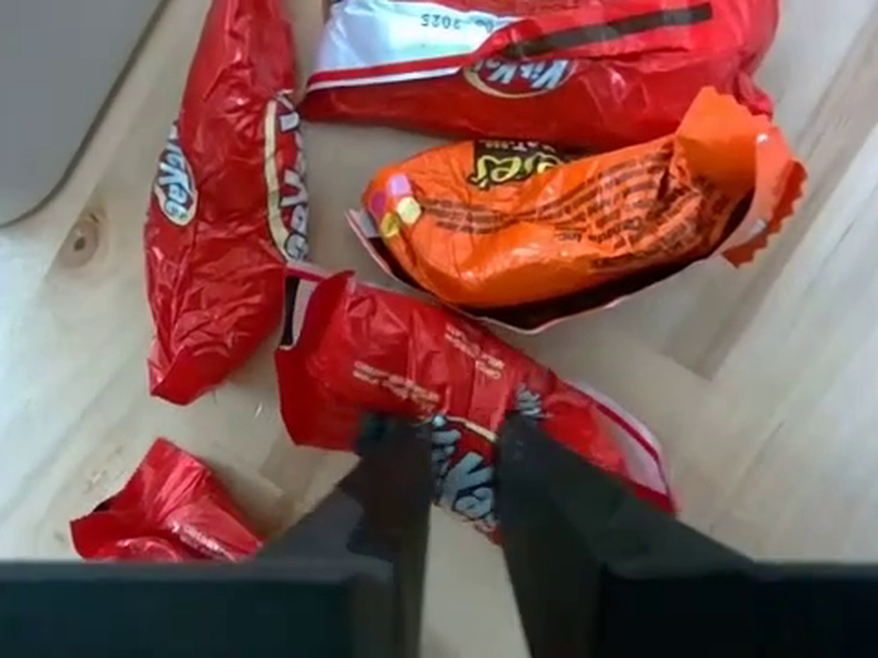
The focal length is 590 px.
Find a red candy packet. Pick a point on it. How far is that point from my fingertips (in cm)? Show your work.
Where the fingertips would meet: at (462, 437), depth ≈ 11.0 cm
Red candy packet: at (229, 203), depth ≈ 10.5 cm
Ahead = object depth − fingertip depth = 10.5 − 11.0 = -0.5 cm
Right of the fingertips ≈ -4.2 cm
Down from the fingertips ≈ -4.2 cm
Distance = √(ahead² + right² + down²) = √((-0.5)² + (-4.2)² + (-4.2)²) = 6.0 cm
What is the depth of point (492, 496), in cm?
10.0
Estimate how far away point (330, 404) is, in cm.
10.1
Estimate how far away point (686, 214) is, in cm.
8.5
